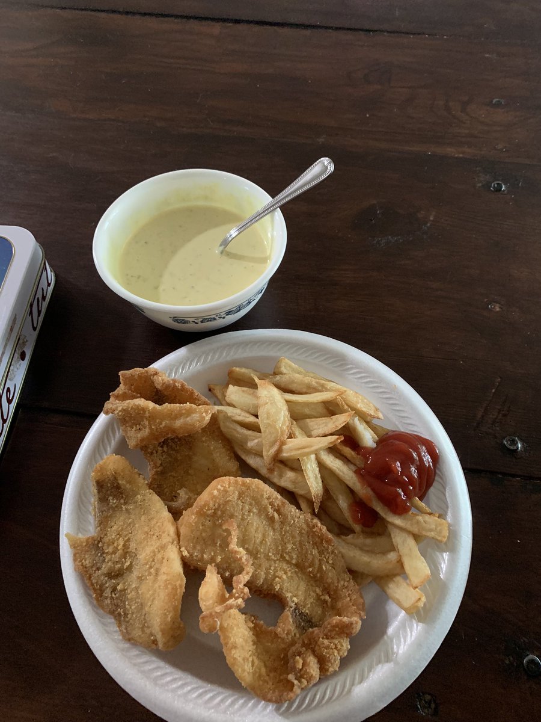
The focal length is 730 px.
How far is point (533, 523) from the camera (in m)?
0.405
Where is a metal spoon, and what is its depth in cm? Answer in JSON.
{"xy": [284, 197], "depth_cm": 42.1}
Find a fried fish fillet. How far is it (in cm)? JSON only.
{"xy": [278, 573], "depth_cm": 36.7}
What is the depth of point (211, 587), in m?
0.345
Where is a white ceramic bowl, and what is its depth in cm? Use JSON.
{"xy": [174, 197], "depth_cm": 44.7}
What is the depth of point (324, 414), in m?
0.401
